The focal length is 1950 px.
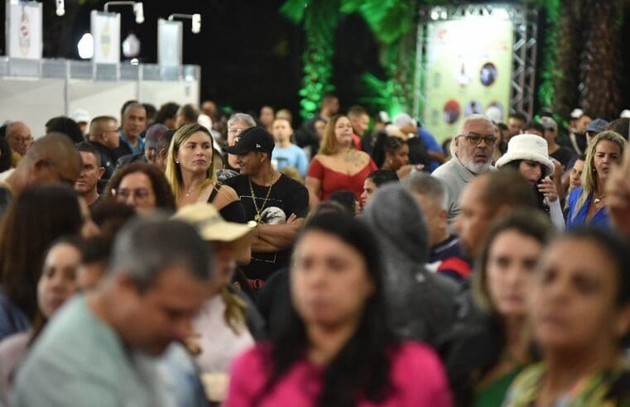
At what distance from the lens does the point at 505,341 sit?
5844mm

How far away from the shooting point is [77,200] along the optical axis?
6.98 m

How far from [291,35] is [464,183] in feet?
123

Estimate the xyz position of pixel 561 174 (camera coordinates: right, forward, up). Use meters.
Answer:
(2.20, 17.44, 0.26)

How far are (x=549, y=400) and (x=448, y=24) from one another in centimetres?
3181

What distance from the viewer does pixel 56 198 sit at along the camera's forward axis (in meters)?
6.89

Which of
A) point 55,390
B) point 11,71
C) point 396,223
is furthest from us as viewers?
point 11,71

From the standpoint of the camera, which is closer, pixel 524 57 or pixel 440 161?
pixel 440 161

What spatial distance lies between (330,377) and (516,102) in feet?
100

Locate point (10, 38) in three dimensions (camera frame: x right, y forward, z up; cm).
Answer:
(-442, 2830, 240)

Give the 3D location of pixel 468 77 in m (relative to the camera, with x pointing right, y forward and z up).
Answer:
(2.85, 36.16, 2.34)

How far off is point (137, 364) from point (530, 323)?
4.11 ft

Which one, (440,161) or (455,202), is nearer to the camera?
(455,202)

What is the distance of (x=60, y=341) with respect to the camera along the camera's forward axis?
4.59 meters

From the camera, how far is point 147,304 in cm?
460

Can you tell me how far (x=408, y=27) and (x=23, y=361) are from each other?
3498 centimetres

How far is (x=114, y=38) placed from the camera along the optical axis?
31.7m

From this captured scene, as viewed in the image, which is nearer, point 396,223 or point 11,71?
point 396,223

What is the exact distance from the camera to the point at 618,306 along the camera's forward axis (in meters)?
4.91

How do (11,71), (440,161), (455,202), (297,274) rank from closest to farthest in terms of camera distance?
1. (297,274)
2. (455,202)
3. (440,161)
4. (11,71)

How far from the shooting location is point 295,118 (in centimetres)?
4905

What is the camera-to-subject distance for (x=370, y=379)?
206 inches

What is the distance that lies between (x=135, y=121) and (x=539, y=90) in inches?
701
